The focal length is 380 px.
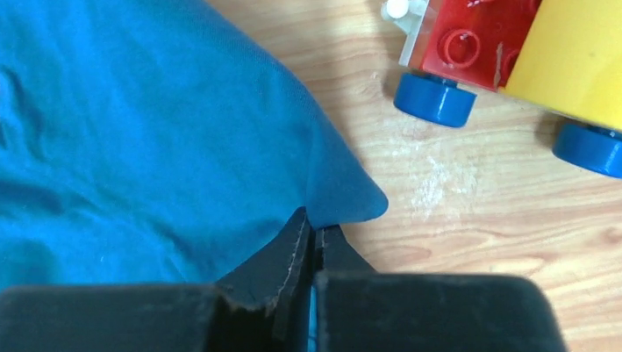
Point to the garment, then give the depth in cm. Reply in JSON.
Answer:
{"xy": [119, 121], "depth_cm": 15.0}

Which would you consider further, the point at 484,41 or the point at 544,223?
the point at 544,223

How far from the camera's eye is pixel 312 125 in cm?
14.1

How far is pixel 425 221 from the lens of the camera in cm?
16.1

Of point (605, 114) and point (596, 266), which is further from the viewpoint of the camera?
point (596, 266)

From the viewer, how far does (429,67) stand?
0.097 metres

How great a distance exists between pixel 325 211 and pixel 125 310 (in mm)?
102

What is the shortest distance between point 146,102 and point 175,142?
19mm

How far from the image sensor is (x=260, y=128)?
148mm

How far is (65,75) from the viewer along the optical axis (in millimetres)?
148

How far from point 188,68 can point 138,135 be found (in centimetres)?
3.4

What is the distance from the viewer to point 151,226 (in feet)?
0.541

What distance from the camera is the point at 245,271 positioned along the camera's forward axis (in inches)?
3.41

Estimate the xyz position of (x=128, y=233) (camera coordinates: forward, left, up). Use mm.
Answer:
(168, 79, -25)

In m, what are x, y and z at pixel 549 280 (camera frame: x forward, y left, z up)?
(0.166, -0.109, -0.048)

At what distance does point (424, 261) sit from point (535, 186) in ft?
0.186

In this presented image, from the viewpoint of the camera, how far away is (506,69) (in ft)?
0.294
